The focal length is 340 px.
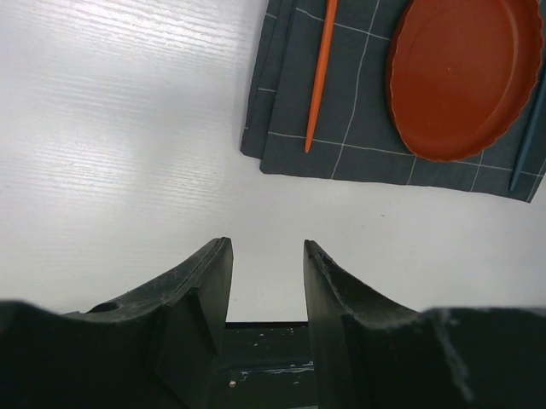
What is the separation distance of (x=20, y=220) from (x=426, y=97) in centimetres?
38.1

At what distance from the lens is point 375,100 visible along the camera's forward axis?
0.306 meters

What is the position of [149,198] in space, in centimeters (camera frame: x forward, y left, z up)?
(29.5, 11.3, 0.9)

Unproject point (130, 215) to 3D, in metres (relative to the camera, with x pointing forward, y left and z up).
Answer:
(0.296, 0.131, -0.007)

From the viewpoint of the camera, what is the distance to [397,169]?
0.340m

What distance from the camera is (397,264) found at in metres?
0.401

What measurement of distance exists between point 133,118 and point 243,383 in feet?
1.071

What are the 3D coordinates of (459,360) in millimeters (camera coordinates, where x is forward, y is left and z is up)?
(30, -17, -14)

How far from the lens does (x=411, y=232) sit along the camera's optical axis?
0.388m

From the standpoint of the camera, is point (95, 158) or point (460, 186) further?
point (460, 186)

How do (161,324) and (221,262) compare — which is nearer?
(161,324)

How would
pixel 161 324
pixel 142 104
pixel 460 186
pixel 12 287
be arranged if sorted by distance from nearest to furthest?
1. pixel 161 324
2. pixel 142 104
3. pixel 12 287
4. pixel 460 186

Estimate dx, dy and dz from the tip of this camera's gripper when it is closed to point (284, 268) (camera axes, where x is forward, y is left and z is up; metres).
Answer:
(0.212, -0.013, -0.050)

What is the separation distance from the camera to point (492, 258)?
0.441 meters

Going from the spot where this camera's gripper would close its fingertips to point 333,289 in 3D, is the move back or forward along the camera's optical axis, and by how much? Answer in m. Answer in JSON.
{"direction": "back", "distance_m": 0.062}

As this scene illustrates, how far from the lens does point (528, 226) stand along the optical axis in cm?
43.5

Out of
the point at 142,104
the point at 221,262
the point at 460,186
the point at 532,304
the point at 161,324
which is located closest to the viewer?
the point at 161,324

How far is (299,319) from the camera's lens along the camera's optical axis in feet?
1.291

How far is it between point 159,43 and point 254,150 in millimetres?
112

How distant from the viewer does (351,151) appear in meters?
0.318

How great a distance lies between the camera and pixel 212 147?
29.3cm

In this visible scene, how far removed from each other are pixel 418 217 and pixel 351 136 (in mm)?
140

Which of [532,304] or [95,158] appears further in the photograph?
[532,304]

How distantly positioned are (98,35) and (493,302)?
0.568 meters

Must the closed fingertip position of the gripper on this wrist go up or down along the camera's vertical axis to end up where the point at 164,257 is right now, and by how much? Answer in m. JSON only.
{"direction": "down", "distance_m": 0.032}

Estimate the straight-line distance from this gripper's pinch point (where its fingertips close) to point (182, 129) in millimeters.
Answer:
172

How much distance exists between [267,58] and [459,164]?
23.7cm
